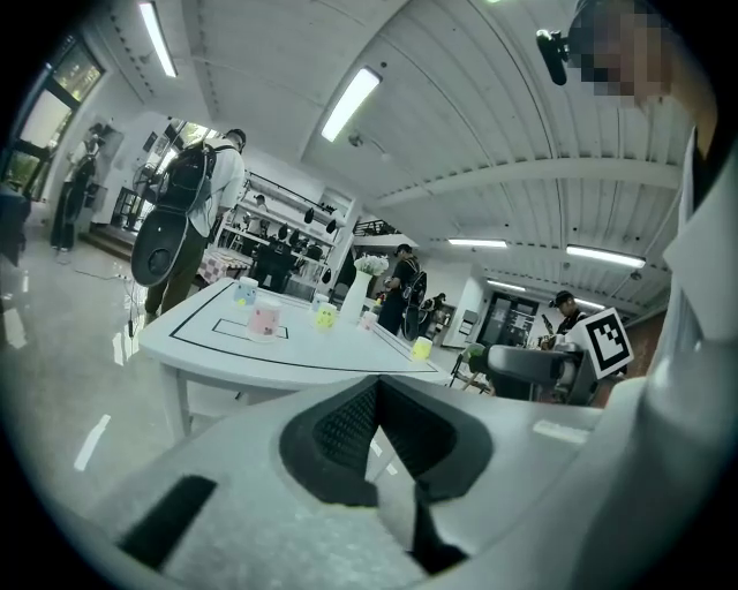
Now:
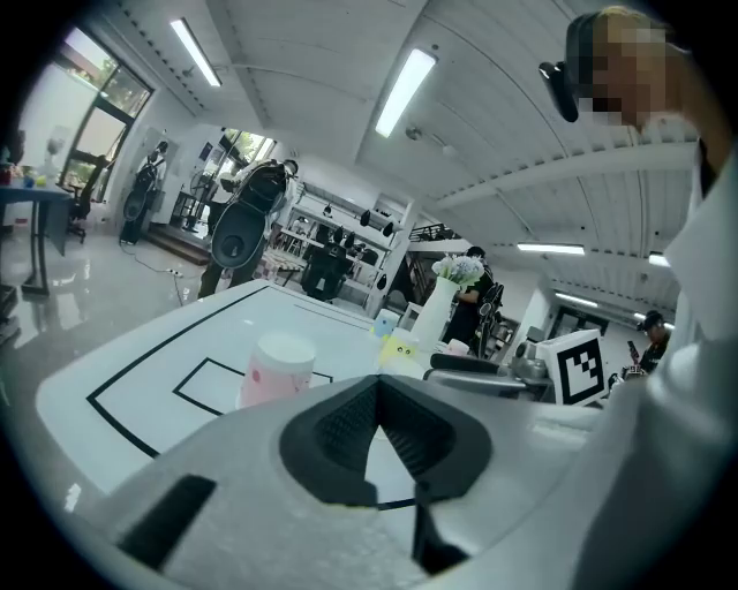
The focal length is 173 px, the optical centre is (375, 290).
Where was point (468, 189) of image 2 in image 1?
[405, 190]
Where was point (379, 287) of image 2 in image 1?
[325, 281]
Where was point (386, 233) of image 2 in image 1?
[330, 229]
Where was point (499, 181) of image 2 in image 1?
[432, 185]
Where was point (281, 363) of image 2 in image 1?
[268, 307]
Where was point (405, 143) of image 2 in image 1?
[348, 148]
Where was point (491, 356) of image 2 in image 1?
[433, 338]
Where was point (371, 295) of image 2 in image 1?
[318, 289]
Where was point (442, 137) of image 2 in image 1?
[381, 145]
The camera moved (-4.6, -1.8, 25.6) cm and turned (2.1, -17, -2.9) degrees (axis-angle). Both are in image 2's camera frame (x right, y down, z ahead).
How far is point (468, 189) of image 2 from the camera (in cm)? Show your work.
Same point in image 1: (405, 190)
Lens distortion: too large to triangulate
Depth by eye ≈ 248.7 cm
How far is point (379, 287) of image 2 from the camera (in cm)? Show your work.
Same point in image 1: (325, 281)
Lens distortion: small
Without the rotation = (325, 281) rotated by (-2.1, 17, 2.9) degrees = (378, 286)
Shift in x = 378 - 379 = -1 px, too small to triangulate
Depth by eye ≈ 294.3 cm
